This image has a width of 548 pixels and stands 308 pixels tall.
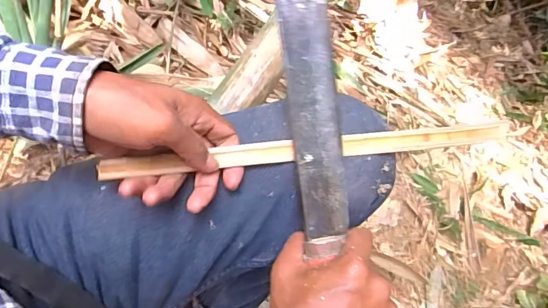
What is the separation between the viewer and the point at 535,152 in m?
2.07

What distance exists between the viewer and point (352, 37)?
1.83 m

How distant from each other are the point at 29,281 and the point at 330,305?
0.23m

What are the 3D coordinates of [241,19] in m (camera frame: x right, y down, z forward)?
(-0.098, -0.402, 1.265)

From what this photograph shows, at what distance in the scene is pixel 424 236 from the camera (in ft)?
3.93

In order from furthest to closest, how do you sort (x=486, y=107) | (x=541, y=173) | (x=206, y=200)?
(x=486, y=107)
(x=541, y=173)
(x=206, y=200)

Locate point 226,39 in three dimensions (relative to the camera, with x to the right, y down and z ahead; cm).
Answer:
(-12.9, -31.6, 116.7)

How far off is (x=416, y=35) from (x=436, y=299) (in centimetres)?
134.0

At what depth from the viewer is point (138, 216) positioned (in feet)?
1.15

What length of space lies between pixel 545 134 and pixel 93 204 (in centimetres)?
244.6

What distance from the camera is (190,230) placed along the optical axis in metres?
0.35

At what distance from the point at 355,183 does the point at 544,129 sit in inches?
92.58

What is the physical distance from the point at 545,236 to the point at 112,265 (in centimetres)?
164.5

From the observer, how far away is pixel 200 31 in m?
1.11

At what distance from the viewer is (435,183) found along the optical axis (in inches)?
56.58

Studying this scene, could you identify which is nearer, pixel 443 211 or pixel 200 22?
pixel 200 22

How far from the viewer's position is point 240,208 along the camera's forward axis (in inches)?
13.80

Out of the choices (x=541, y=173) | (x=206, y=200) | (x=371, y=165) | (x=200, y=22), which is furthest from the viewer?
(x=541, y=173)

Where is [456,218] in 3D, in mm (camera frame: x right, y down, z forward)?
(576, 202, 1340)

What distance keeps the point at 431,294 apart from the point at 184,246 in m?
0.83

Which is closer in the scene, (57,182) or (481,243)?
(57,182)

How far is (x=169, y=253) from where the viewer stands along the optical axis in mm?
353

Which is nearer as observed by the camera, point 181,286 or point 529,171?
point 181,286
